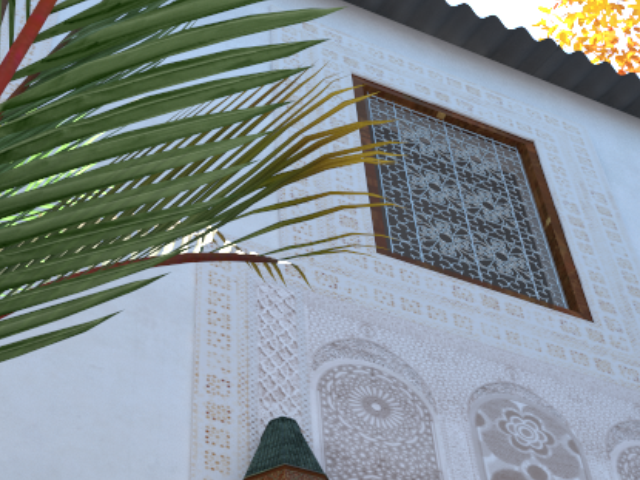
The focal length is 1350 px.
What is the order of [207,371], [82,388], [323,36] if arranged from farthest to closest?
1. [323,36]
2. [207,371]
3. [82,388]

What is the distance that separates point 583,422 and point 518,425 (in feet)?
0.69

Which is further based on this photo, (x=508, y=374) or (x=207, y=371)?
(x=508, y=374)

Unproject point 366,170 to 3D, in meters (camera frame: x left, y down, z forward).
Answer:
(-0.13, -0.19, 3.76)

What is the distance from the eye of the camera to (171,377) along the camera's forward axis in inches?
107

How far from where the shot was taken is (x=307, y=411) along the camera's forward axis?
279 cm

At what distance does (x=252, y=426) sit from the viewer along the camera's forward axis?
2.69 meters

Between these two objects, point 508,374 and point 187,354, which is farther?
point 508,374

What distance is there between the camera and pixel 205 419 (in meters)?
2.65

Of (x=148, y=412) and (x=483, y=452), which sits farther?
(x=483, y=452)

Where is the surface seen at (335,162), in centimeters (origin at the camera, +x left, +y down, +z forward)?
(-2, -7, 129)

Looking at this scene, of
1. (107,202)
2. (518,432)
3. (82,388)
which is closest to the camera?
(107,202)

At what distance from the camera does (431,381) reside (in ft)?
10.0

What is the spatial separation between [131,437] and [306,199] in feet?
4.39

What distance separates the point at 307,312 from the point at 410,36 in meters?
1.84

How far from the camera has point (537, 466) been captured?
9.67ft

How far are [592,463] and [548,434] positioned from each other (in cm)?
12

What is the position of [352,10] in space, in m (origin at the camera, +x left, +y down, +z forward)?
(-0.11, -0.77, 4.63)

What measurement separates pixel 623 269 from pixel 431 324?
0.91 m

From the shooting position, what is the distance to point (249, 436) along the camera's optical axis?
8.73 feet

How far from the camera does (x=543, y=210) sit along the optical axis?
4045 mm

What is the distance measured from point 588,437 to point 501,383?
24cm

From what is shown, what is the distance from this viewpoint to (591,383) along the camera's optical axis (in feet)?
10.9
